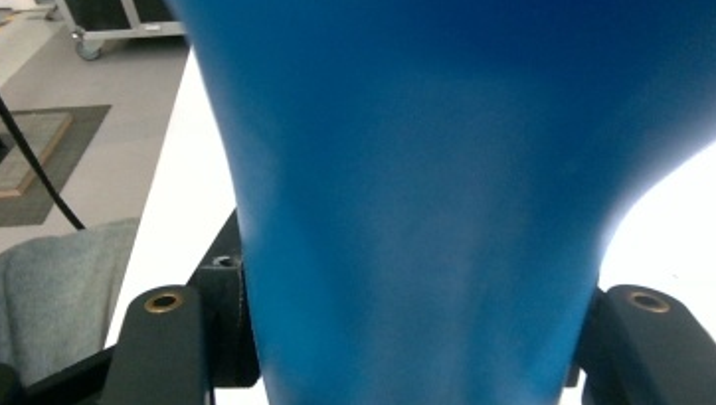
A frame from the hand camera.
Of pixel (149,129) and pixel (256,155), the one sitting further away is pixel (149,129).
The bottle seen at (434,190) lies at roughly 5 cm from the camera.
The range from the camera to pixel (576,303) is 7 cm.
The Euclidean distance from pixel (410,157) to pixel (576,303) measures 4 cm.
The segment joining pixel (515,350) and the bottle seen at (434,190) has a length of 3 cm.
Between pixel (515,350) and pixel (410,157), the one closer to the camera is pixel (410,157).
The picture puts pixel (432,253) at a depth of 5 cm.
